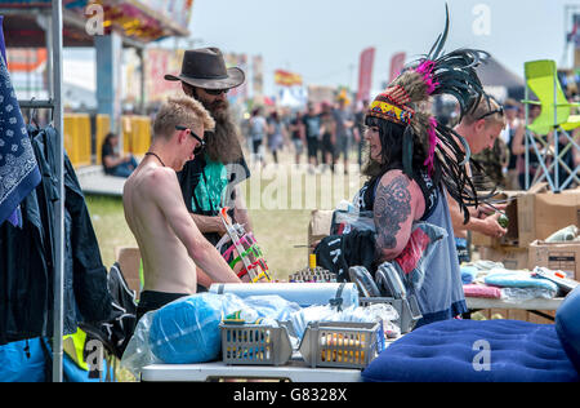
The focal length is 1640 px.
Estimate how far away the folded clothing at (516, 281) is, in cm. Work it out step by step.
Edges: (484, 280), (557, 285)
Real size ≈ 39.6 cm
Size in the image = √((557 − 484)² + (285 − 280)²) = 73 px
Distance = focal length × real size / size in the image = 1640 × 39.6 / 73 = 889.6 cm
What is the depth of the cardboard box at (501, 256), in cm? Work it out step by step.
Edges: (480, 257), (528, 257)
Real size ≈ 39.1 cm
Size in the image = 528 − 480 = 48 px
Distance = focal length × real size / size in the image = 1640 × 39.1 / 48 = 1335.9 cm
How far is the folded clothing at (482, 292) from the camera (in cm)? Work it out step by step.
Edges: (463, 289), (501, 292)
Real size ≈ 20.8 cm
Size in the image = √((501 − 463)² + (292 − 289)²) = 38 px
Distance = focal length × real size / size in the image = 1640 × 20.8 / 38 = 897.7 cm
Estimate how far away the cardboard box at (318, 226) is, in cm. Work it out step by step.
Edges: (316, 209), (311, 248)
Real size ≈ 24.5 cm
Size in the image = √((316 − 311)² + (248 − 209)²) = 39 px
Distance = focal length × real size / size in the image = 1640 × 24.5 / 39 = 1030.3 cm
